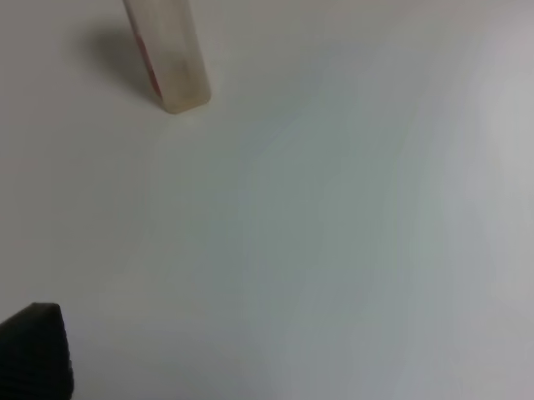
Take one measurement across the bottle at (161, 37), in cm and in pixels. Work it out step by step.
Physical size: about 4.4 cm
Opposite edges: (138, 45), (194, 26)
Apparent size = sqrt((194 - 138)^2 + (45 - 26)^2) = 59 px
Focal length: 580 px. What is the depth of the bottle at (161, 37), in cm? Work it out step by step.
Depth = focal length * physical size / apparent size = 580 * 4.4 / 59 = 43.3 cm
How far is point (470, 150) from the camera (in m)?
0.495
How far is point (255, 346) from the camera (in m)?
0.392
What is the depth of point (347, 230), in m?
0.448
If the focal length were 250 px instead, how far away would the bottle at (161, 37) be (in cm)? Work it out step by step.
Depth = focal length * physical size / apparent size = 250 * 4.4 / 59 = 18.6 cm
